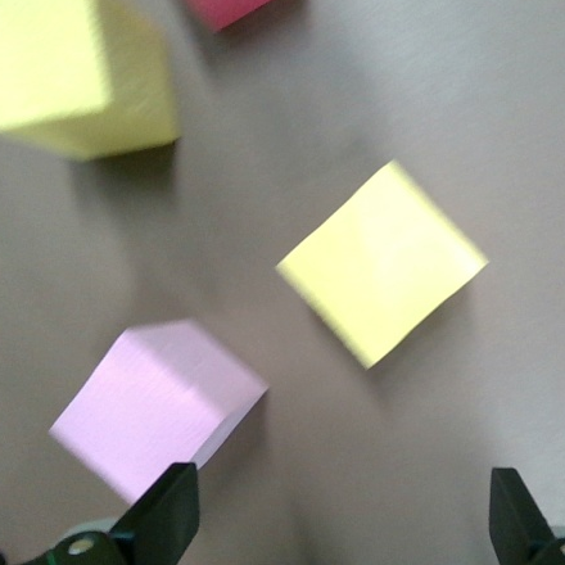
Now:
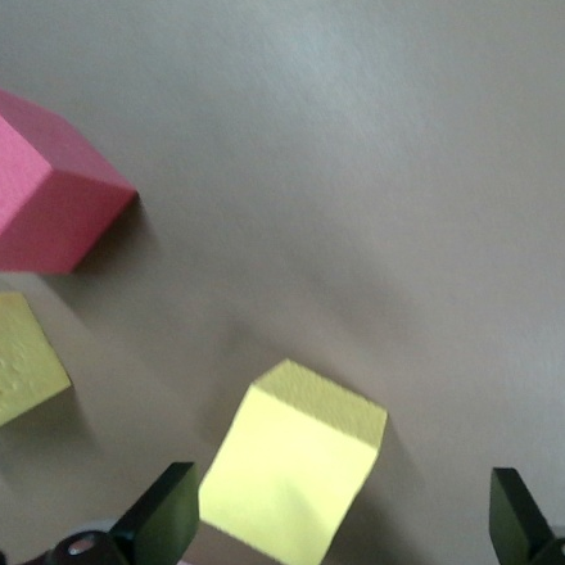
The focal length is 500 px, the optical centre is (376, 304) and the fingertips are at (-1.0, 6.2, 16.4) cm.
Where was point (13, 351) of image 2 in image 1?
[146, 77]
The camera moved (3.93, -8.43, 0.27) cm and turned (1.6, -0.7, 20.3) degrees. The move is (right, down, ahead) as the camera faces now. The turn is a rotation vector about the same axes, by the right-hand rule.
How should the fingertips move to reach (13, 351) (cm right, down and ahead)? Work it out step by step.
Same point in image 1: (146, 77)
Lens distortion: small
Without the rotation = (146, 77) rotated by (-1.6, 0.7, -20.3) degrees = (95, 186)
Parallax in y = 186 − 351 = -165 px
Pixels from centre = 186 − 304 = -118 px
Depth = (focal length × move down − pixels from centre × move ahead) ÷ parallax = (500 × (-8.43) − (-118) × 0.27) ÷ (-165) = (-4215 − (-31.86)) ÷ (-165) = -4183.14 ÷ (-165) = 25.4 cm
Right of the camera ≈ -18.7 cm
Down from the camera ≈ 2.4 cm
From the fingertips = (right, down, depth) − fingertips = (-18.7, 2.4, 25.4) − (-1.0, 6.2, 16.4) = (-17.7, -3.8, 9.0) cm
Would closing now pinch that exact spot? no
